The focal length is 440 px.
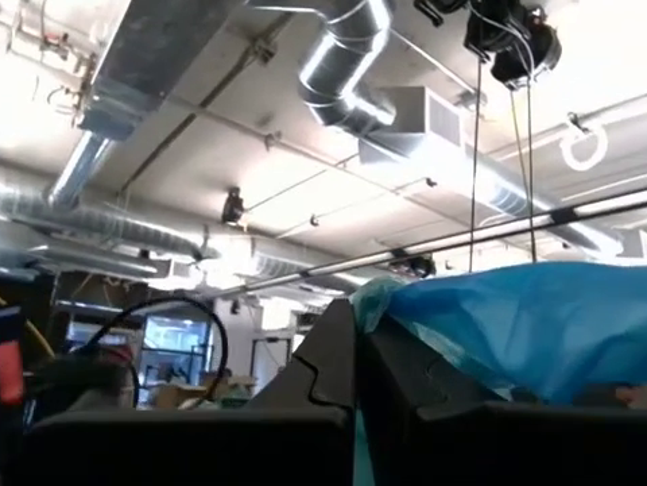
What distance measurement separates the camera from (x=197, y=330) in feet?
17.02

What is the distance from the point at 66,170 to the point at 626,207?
3.77 meters

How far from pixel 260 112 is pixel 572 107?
6.505 feet

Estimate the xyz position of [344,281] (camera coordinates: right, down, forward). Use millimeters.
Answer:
(261, 492, 5635)

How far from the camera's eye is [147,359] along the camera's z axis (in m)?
4.97

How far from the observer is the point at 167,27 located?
1.82 meters

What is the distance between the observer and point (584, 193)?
11.779 ft

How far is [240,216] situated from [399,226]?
5.400 ft

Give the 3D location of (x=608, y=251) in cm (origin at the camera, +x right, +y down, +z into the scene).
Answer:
(247.3, 7.7, 387.6)

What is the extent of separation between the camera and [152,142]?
346.6cm

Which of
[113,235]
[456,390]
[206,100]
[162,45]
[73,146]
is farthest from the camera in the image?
[113,235]

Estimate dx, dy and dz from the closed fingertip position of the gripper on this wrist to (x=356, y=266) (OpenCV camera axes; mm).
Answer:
(268, 180, 3605)

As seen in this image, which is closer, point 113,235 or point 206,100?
point 206,100

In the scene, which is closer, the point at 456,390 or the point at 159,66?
the point at 456,390

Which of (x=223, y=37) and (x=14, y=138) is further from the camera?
(x=14, y=138)

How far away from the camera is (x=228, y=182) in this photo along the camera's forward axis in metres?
4.02

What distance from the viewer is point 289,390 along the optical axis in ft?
0.21

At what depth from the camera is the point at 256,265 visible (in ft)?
16.82

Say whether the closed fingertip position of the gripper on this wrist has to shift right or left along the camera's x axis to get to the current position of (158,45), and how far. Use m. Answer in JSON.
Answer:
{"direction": "left", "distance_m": 0.741}

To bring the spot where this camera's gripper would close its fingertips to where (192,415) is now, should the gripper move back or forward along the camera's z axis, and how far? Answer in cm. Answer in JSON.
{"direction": "back", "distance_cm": 7.4}

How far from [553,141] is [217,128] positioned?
7.758 feet

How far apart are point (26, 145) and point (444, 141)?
3.30 metres

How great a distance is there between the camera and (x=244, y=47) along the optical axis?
2478mm

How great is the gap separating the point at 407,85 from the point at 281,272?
3073 millimetres

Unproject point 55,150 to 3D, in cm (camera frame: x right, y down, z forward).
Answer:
(-224.5, -77.4, 356.9)

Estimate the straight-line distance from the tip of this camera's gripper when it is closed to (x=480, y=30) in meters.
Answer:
2.23

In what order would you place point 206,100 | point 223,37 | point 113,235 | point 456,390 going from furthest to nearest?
point 113,235, point 206,100, point 223,37, point 456,390
